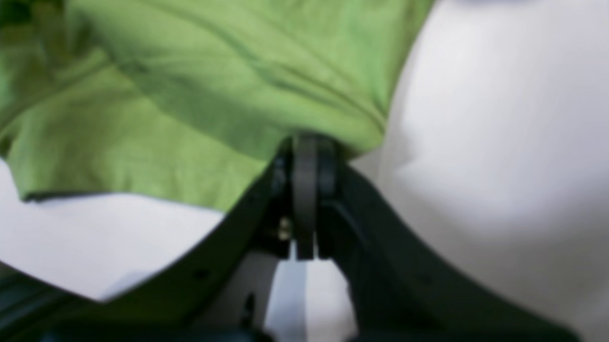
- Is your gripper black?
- Yes, the gripper is black.
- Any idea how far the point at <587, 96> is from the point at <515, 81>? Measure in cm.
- 3.5 cm
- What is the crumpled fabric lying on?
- The fabric is lying on a smooth white surface.
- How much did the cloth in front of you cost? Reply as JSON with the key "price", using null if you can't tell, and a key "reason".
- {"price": null, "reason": "The photo doesn't show what the cloth cost."}
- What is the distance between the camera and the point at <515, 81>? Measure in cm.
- 13.8 cm
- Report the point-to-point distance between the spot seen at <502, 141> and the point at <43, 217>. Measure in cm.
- 23.7 cm
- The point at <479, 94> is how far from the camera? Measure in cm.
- 14.0 cm
